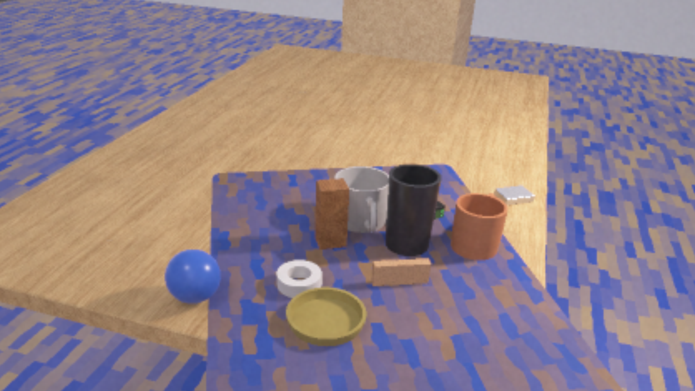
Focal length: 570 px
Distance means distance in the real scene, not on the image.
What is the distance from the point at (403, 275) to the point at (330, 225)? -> 12.9 cm
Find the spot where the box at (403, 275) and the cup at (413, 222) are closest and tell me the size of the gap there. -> 5.2 cm
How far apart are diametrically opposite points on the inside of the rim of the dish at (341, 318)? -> 8.7 cm
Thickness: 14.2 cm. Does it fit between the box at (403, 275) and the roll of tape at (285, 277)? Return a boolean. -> False
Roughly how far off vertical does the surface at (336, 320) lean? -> 90 degrees
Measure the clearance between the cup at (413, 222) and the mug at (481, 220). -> 2.8 cm
